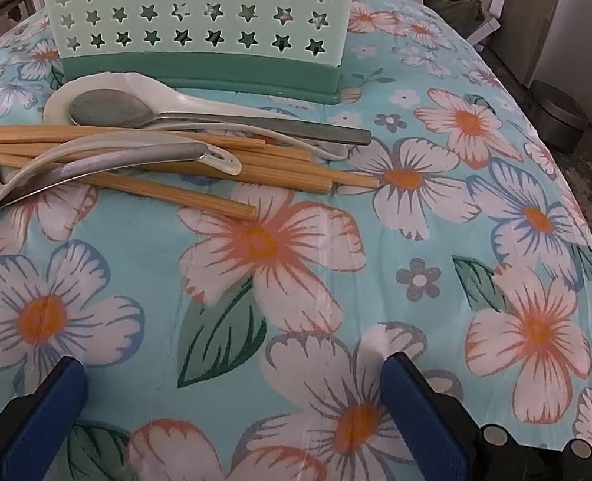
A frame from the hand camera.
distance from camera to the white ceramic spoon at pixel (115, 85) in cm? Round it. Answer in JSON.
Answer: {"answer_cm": 19}
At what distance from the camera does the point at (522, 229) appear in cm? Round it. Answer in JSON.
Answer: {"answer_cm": 15}
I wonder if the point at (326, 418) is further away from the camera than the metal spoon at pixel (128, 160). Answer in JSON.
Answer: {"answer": false}
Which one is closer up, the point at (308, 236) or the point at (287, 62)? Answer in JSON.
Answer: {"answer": "point at (308, 236)"}
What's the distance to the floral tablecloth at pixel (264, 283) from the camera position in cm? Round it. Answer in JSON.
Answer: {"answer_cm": 12}
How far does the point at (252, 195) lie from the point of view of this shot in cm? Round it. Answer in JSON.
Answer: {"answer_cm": 14}
